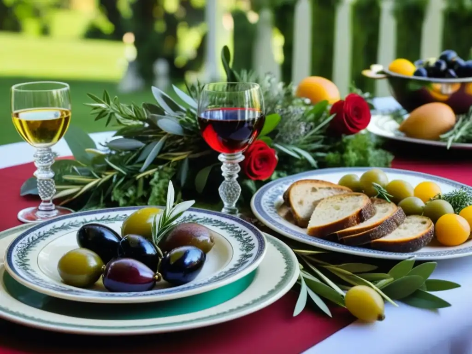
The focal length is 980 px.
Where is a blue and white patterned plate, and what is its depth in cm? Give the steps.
Location: (61, 238)
Opposite edges: (4, 259), (265, 250)
Apparent span = √((265 − 4)² + (259 − 250)²) = 261 px
True span ≈ 23.7 cm
Depth = focal length × true span ÷ apparent span = 980 × 23.7 ÷ 261 = 89.0 cm
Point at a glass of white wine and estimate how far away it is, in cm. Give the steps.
Location: (41, 135)
Opposite edges: (40, 81), (43, 220)
Apparent span = √((43 − 40)² + (220 − 81)²) = 139 px
True span ≈ 15.3 cm
Depth = focal length × true span ÷ apparent span = 980 × 15.3 ÷ 139 = 107.9 cm
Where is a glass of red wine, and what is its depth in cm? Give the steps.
Location: (231, 129)
Opposite edges: (229, 213), (232, 82)
Apparent span = √((232 − 229)² + (213 − 82)²) = 131 px
True span ≈ 14.0 cm
Depth = focal length × true span ÷ apparent span = 980 × 14.0 ÷ 131 = 104.7 cm
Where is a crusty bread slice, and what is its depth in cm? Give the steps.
Location: (339, 214)
Opposite edges: (307, 230), (370, 201)
Apparent span = √((370 − 307)² + (230 − 201)²) = 69 px
True span ≈ 7.1 cm
Depth = focal length × true span ÷ apparent span = 980 × 7.1 ÷ 69 = 100.8 cm
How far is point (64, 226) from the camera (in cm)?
94.9
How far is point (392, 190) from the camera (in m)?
1.086
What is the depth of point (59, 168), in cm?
120.9
